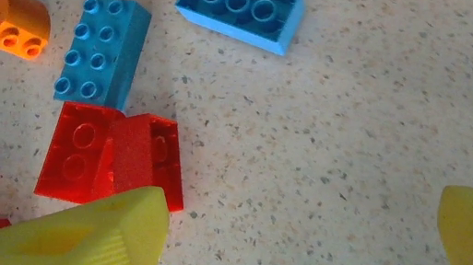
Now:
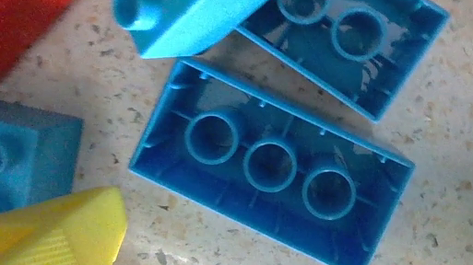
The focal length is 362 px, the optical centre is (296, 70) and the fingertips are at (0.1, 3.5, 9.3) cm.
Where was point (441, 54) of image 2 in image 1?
out of view
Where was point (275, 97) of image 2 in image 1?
out of view
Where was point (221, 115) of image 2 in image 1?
out of view
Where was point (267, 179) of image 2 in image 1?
[236, 6]
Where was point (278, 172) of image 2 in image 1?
[241, 3]
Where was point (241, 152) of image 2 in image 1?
out of view
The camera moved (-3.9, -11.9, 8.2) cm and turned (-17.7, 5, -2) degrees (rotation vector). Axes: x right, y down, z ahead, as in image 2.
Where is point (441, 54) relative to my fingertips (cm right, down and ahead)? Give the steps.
In image 1: out of view, so can't triangulate
Depth ≈ 10.8 cm
Right of the camera = (x - centre x) · depth / focal length = (441 - 296) · 10.8 / 362 = 4.3 cm
Down from the camera = (y - centre y) · depth / focal length = (54 - 70) · 10.8 / 362 = -0.5 cm
From the fingertips = (right, down, depth) - fingertips = (4.3, -0.5, 10.8) - (0.1, 3.5, 9.3) = (4.2, -4.0, 1.5) cm
Between the fingers? no
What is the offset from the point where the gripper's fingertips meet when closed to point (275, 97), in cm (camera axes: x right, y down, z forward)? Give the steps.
In image 1: out of view, so can't triangulate
Depth ≈ 9.0 cm
Right of the camera = (x - centre x) · depth / focal length = (275 - 296) · 9.0 / 362 = -0.5 cm
Down from the camera = (y - centre y) · depth / focal length = (97 - 70) · 9.0 / 362 = 0.7 cm
From the fingertips = (right, down, depth) - fingertips = (-0.5, 0.7, 9.0) - (0.1, 3.5, 9.3) = (-0.6, -2.8, -0.3) cm
Between the fingers? no
